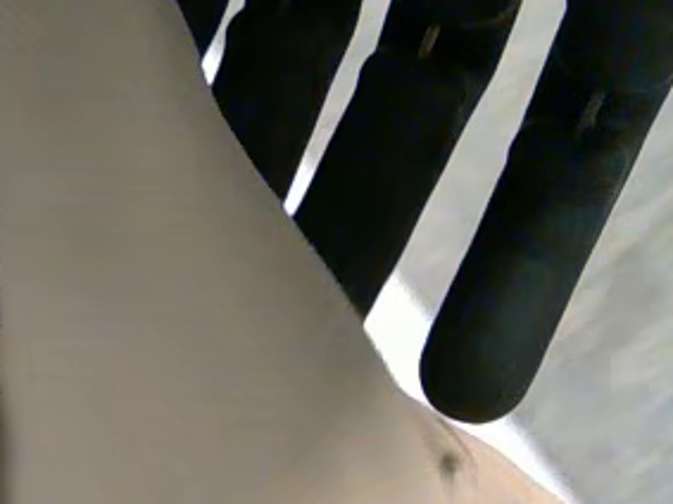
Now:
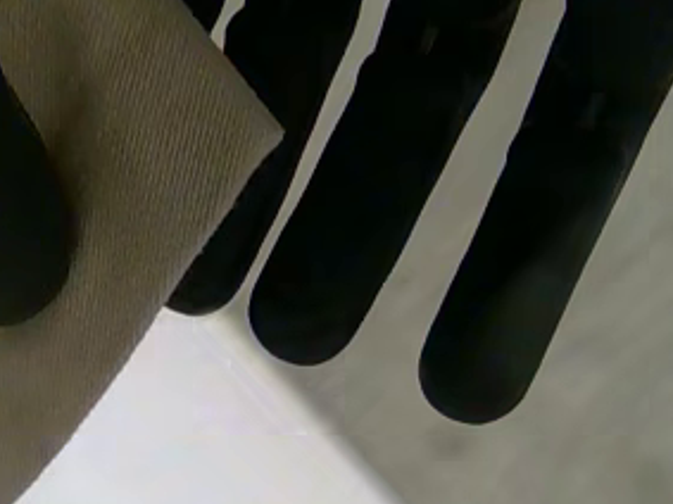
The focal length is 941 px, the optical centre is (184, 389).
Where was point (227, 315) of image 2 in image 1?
hidden
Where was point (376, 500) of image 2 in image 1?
out of view
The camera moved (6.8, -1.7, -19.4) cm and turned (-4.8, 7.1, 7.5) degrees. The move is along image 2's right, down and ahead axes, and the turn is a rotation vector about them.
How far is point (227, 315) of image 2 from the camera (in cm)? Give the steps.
In image 1: hidden, so can't triangulate
Depth ~ 80.1 cm
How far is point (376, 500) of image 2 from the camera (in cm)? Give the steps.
In image 1: out of view, so can't triangulate
Depth ~ 73.8 cm
